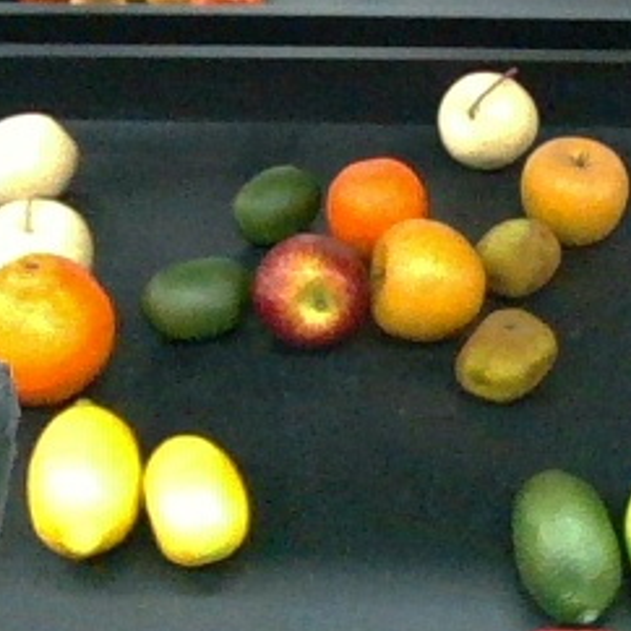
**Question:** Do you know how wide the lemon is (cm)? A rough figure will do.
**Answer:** 6 cm

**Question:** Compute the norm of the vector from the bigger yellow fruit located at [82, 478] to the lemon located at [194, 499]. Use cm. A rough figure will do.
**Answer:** About 6 cm, straight-line.

